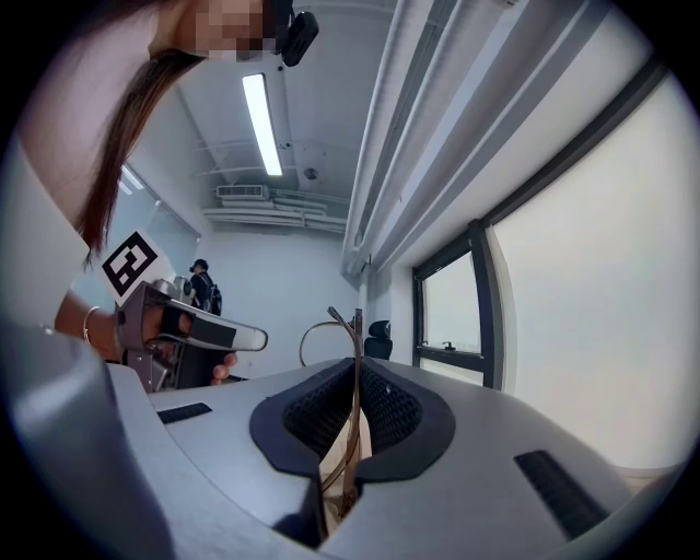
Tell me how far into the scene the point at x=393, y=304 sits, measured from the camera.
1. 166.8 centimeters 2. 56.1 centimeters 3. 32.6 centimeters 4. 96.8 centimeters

1

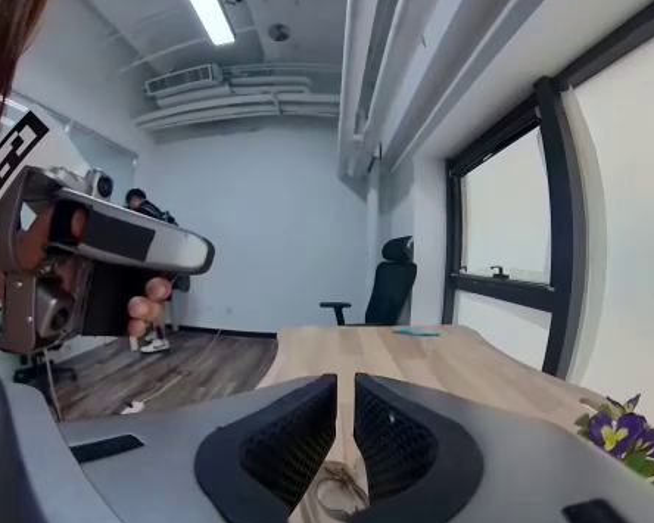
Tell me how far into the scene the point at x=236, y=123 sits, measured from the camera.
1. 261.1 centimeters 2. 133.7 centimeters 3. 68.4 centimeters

1

